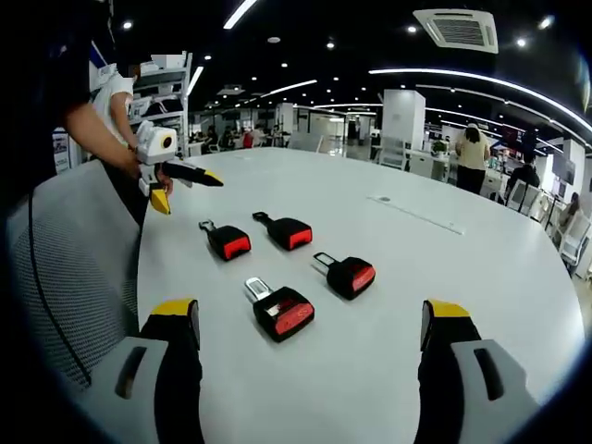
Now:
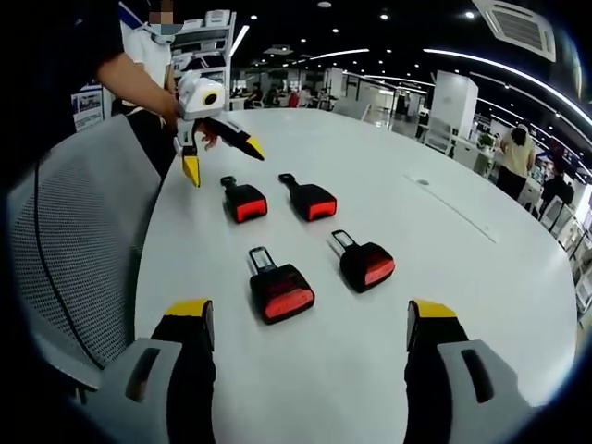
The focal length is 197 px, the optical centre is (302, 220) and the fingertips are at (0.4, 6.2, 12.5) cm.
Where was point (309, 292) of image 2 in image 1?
[309, 306]
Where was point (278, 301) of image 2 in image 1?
[284, 318]
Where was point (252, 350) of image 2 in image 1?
[269, 366]
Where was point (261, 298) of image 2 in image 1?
[267, 319]
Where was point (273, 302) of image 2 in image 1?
[279, 320]
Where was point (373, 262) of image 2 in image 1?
[356, 271]
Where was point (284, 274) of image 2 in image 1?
[283, 295]
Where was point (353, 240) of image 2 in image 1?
[334, 259]
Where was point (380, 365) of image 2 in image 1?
[383, 366]
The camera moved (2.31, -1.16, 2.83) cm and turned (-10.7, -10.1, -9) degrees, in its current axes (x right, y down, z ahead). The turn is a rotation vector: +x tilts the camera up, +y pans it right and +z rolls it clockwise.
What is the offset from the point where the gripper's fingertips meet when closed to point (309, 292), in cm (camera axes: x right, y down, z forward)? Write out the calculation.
In image 1: (309, 306)
Lens distortion: too large to triangulate
Estimated depth ≈ 16.8 cm
Right of the camera ≈ 0.6 cm
Down from the camera ≈ 6.5 cm
From the fingertips = (right, down, depth) − fingertips = (0.6, 6.5, 16.8) − (0.4, 6.2, 12.5) = (0.2, 0.3, 4.3) cm
If I closed now, would that point be between the fingertips? no
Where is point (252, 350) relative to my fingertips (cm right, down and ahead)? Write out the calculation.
In image 1: (269, 366)
Lens distortion: too large to triangulate
Estimated depth ≈ 14.1 cm
Right of the camera ≈ -4.5 cm
Down from the camera ≈ 11.4 cm
From the fingertips = (right, down, depth) − fingertips = (-4.5, 11.4, 14.1) − (0.4, 6.2, 12.5) = (-4.9, 5.2, 1.6) cm
If I closed now, would that point be between the fingertips? no
